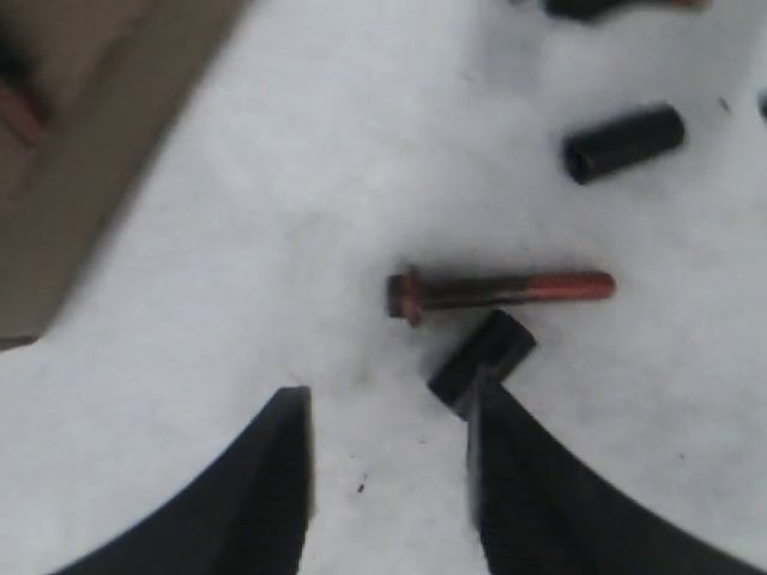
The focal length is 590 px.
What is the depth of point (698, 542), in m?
0.067
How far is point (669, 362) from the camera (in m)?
0.213
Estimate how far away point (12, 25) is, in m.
0.202
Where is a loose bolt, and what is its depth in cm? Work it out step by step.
Pixel: (497, 289)
Edges: (387, 295), (611, 295)
Size in pixels = 611 - 387 = 224 px
Physical size ≈ 7.9 cm
Depth = focal length × physical size / size in pixels = 590 × 7.9 / 224 = 20.8 cm
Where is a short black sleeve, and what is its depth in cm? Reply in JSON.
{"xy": [484, 359], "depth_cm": 19.8}
